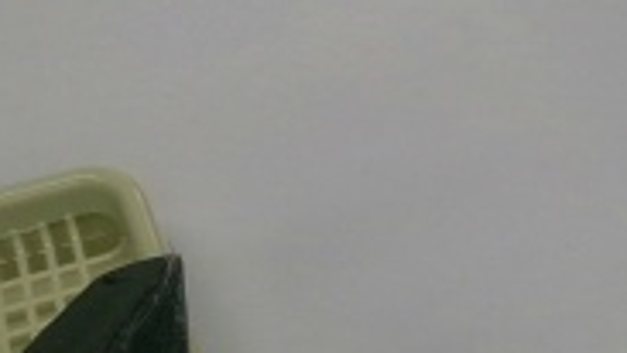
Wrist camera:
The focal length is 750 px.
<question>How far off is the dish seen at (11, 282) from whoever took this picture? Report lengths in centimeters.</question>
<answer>Its depth is about 24.2 cm.</answer>
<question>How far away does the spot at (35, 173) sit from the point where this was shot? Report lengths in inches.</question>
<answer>Approximately 11.7 in.</answer>
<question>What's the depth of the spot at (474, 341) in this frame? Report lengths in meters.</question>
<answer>The spot at (474, 341) sits about 0.238 m away.</answer>
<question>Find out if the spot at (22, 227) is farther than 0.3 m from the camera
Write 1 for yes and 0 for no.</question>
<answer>0</answer>
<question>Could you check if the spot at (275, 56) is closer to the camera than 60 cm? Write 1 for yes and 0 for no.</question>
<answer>1</answer>
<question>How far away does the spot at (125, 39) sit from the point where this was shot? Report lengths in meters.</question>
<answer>About 0.360 m.</answer>
